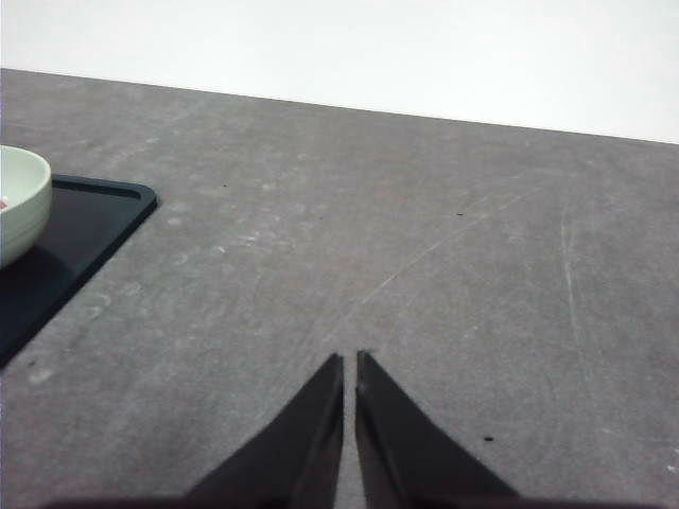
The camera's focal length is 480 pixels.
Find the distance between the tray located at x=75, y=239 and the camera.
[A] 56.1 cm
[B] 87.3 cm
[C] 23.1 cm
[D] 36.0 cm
D
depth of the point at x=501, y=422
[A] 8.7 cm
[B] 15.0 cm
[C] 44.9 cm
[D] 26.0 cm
D
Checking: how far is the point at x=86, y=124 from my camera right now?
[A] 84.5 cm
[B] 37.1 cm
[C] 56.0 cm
C
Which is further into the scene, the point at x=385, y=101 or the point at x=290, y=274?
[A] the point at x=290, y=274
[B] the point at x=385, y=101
B
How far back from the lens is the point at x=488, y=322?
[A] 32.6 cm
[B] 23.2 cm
A
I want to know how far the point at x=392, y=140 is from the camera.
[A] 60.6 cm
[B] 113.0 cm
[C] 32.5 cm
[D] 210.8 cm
A
